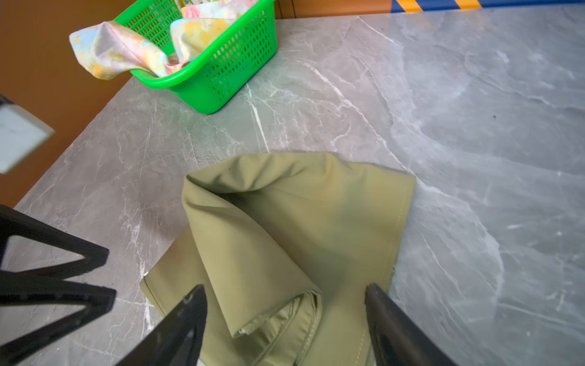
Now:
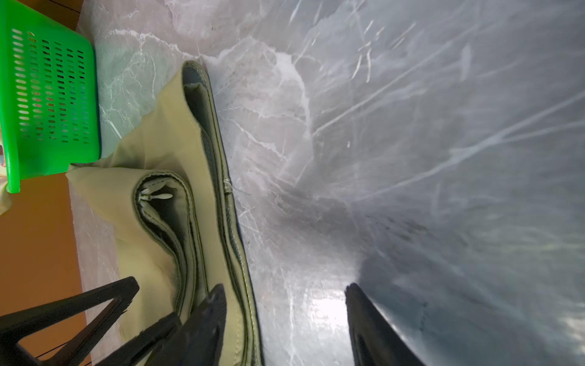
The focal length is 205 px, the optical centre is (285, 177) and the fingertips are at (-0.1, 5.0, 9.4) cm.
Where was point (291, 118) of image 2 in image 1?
[482, 278]
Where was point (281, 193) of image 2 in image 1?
[448, 316]
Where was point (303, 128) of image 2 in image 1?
[491, 292]
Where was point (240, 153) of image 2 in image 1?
[416, 258]
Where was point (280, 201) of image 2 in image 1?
[444, 321]
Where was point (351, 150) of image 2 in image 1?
[529, 338]
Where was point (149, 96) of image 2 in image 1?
[327, 138]
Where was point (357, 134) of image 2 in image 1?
[538, 333]
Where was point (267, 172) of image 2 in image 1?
[440, 293]
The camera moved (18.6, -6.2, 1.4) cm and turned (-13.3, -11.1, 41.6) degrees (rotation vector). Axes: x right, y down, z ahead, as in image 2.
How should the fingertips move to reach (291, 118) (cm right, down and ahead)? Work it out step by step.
Same point in image 1: (482, 278)
Lens distortion: small
Corrected for the turn = (482, 278) rotated by (13.3, 11.1, -41.6) degrees = (581, 39)
Parallax in x = 581 - 291 = 290 px
Pixels from centre = 581 - 285 = 296 px
Depth = (focal length · move right - pixels from centre · move ahead) / parallax = (205 · 18.6 - 296 · 1.4) / 290 = (3813 - 414.4) / 290 = 3398.6 / 290 = 11.7 cm
Right of the camera ≈ 0.3 cm
Down from the camera ≈ -3.1 cm
Offset = (right, down, depth) - fingertips = (0.3, -3.1, 11.7) - (-0.1, 5.0, 9.4) = (0.4, -8.1, 2.3) cm
Between the fingers? no
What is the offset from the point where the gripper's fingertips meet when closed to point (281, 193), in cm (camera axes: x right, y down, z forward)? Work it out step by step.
Same point in image 1: (448, 316)
Lens distortion: small
Corrected for the turn = (448, 316) rotated by (13.3, 11.1, -41.6) degrees = (558, 108)
Parallax in x = 558 - 281 = 277 px
Pixels from centre = 558 - 285 = 273 px
Depth = (focal length · move right - pixels from centre · move ahead) / parallax = (205 · 18.6 - 273 · 1.4) / 277 = (3813 - 382.2) / 277 = 3430.8 / 277 = 12.4 cm
Right of the camera = (x - centre x) · depth / focal length = (281 - 285) · 12.4 / 205 = -0.2 cm
Down from the camera = (y - centre y) · depth / focal length = (193 - 177) · 12.4 / 205 = 1.0 cm
Offset = (right, down, depth) - fingertips = (-0.2, 1.0, 12.4) - (-0.1, 5.0, 9.4) = (-0.1, -4.0, 3.0) cm
Between the fingers? no
